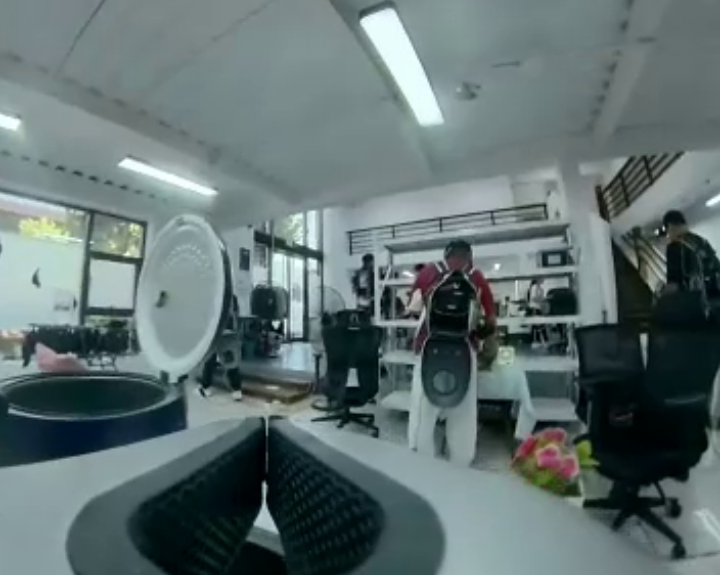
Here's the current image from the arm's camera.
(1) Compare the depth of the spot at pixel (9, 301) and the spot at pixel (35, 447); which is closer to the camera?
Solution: It's the spot at pixel (35, 447).
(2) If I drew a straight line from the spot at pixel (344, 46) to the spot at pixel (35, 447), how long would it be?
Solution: 2.40 m
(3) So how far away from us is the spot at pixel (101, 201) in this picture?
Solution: The depth is 3.08 m.
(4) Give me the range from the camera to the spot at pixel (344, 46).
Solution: About 1.76 m from the camera.
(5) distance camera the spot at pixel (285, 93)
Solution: That's 2.16 m.
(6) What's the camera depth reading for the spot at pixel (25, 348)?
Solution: About 1.66 m from the camera.
